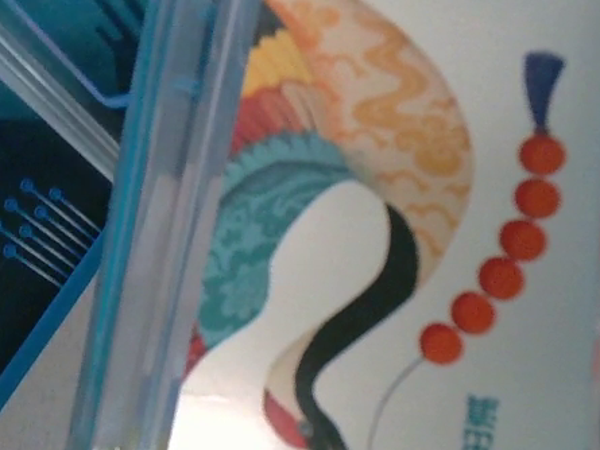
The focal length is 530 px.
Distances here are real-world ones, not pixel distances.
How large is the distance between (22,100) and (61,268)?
0.256m

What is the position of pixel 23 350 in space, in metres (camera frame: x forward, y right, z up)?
(0.767, -0.401, -0.184)

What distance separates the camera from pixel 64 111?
81.7cm

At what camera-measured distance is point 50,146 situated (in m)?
0.824

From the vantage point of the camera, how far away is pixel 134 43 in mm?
658

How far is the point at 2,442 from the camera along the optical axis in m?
0.645

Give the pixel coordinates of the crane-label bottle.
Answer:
(426,200)

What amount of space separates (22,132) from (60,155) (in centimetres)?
6.2

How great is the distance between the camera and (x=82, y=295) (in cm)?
77.4

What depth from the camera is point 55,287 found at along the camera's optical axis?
0.829 metres

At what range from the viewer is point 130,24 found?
25.00 inches

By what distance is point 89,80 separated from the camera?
0.759 m

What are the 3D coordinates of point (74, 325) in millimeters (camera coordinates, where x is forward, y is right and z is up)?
(731, -311, -139)

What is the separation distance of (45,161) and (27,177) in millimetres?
37
